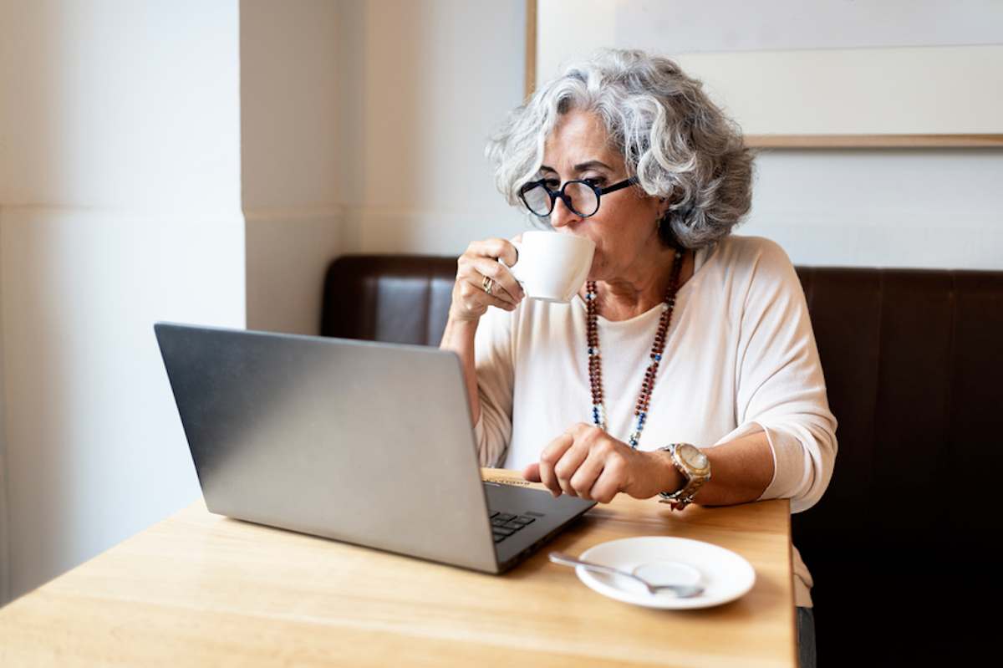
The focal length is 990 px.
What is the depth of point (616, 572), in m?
0.880
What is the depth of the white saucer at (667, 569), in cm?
90.7
